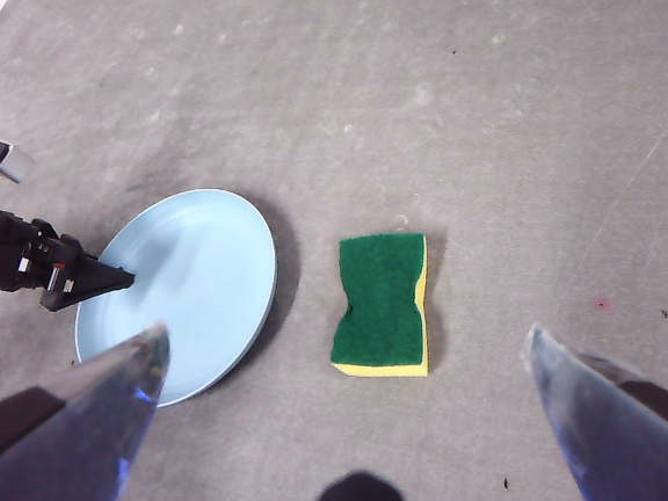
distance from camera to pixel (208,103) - 0.587 m
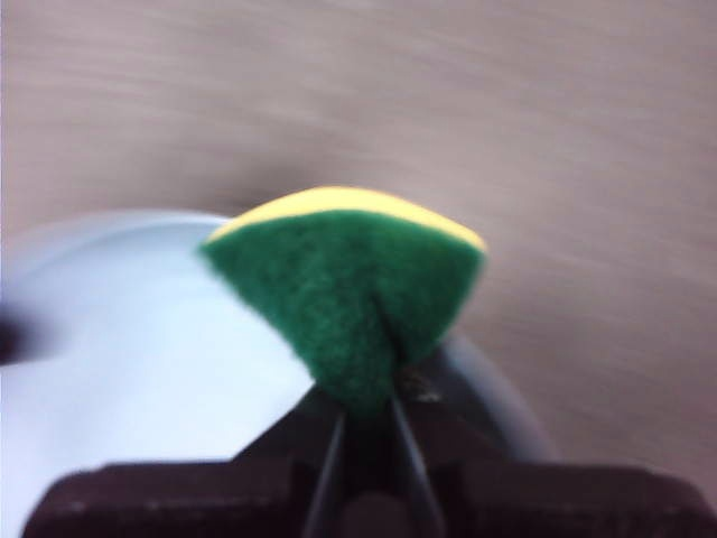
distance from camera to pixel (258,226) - 0.100 m
